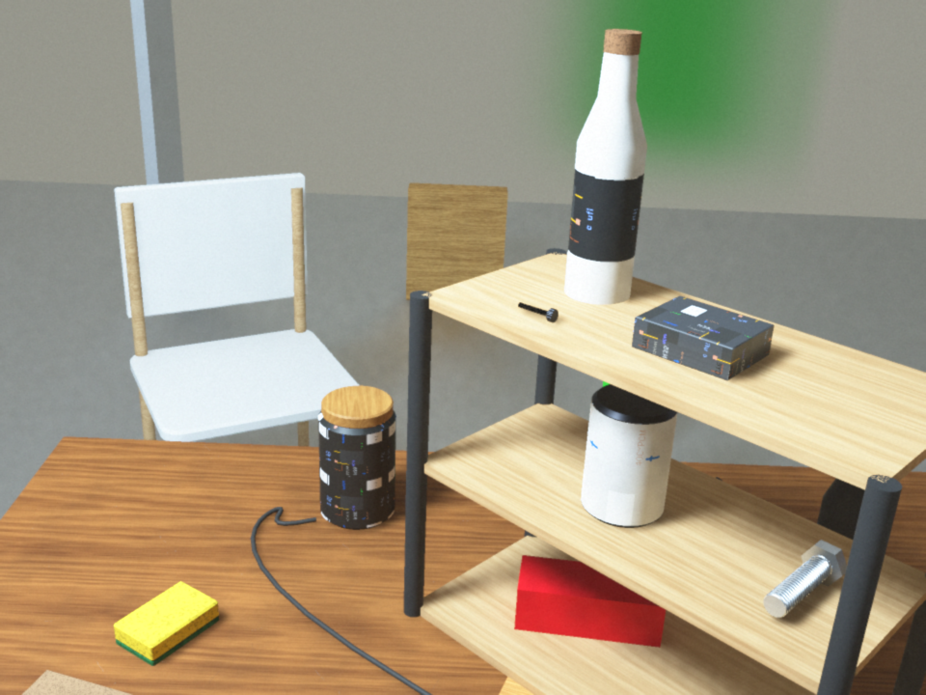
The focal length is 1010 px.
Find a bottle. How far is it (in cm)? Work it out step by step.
Location: (609, 180)
Edges: (597, 303), (622, 29)
Apparent size = √((622 - 597)² + (303 - 29)²) = 275 px
True size ≈ 23.3 cm
Depth = focal length × true size / apparent size = 1010 × 23.3 / 275 = 85.6 cm
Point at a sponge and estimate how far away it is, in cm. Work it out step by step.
Location: (166, 623)
Edges: (126, 650), (207, 596)
Apparent size = √((207 - 126)² + (650 - 596)²) = 97 px
True size ≈ 9.0 cm
Depth = focal length × true size / apparent size = 1010 × 9.0 / 97 = 93.7 cm
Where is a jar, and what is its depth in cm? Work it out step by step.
Location: (357, 457)
Edges: (357, 386), (357, 529)
Apparent size = 529 - 386 = 143 px
True size ≈ 16.5 cm
Depth = focal length × true size / apparent size = 1010 × 16.5 / 143 = 116.5 cm
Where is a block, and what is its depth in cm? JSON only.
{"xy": [583, 604], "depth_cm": 99.5}
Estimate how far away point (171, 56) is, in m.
3.831
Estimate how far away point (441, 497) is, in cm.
125.6
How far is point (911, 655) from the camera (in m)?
0.864
